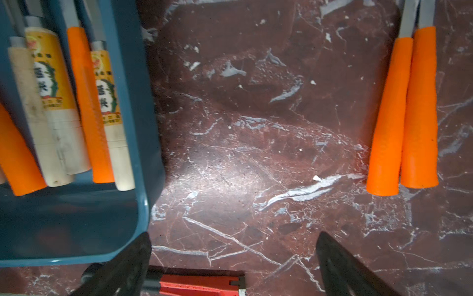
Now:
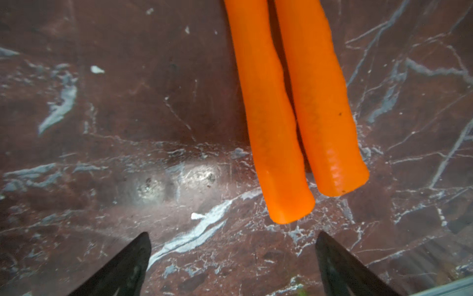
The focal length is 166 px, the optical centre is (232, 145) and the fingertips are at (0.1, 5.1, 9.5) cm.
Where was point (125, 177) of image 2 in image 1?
[293, 139]
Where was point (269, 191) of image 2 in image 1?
[375, 172]
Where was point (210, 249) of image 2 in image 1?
[312, 206]
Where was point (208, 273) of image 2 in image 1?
[302, 224]
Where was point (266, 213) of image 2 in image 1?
[357, 193]
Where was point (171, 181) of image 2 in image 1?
[315, 150]
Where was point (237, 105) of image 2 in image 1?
[368, 120]
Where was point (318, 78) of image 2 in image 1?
[425, 118]
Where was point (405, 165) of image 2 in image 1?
[456, 194]
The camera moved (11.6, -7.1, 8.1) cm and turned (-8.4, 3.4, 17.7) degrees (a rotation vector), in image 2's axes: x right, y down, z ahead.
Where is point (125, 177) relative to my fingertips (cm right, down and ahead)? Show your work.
Same point in image 1: (293, 139)
Lens distortion: small
With the camera's turn undone = (293, 139) rotated by (8.4, -3.4, -17.7) degrees = (275, 98)
Shift in x = 275 - 125 = 150 px
Pixels from centre = 275 - 232 = 43 px
Depth = (focal length · move right - pixels from centre · move ahead) / shift = (166 · 11.6 - 43 · 8.1) / 150 = (1925.6 - 348.3) / 150 = 1577.3 / 150 = 10.5 cm
Right of the camera = (x - centre x) · depth / focal length = (125 - 232) · 10.5 / 166 = -6.8 cm
Down from the camera = (y - centre y) · depth / focal length = (177 - 145) · 10.5 / 166 = 2.0 cm
From the fingertips = (right, down, depth) - fingertips = (-6.8, 2.0, 10.5) - (0.1, 5.1, 9.5) = (-6.9, -3.1, 1.0) cm
If I closed now, would that point be between the fingertips? no
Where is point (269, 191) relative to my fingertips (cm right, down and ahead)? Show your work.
Same point in image 1: (375, 172)
Lens distortion: small
With the camera's turn undone = (375, 172) rotated by (8.4, -3.4, -17.7) degrees = (357, 106)
Shift in x = 357 - 269 = 88 px
Pixels from centre = 357 - 232 = 125 px
Depth = (focal length · move right - pixels from centre · move ahead) / shift = (166 · 11.6 - 125 · 8.1) / 88 = (1925.6 - 1012.5) / 88 = 913.1 / 88 = 10.4 cm
Right of the camera ≈ 2.3 cm
Down from the camera ≈ 2.7 cm
From the fingertips = (right, down, depth) - fingertips = (2.3, 2.7, 10.4) - (0.1, 5.1, 9.5) = (2.2, -2.4, 0.9) cm
If I closed now, would that point be between the fingertips? no
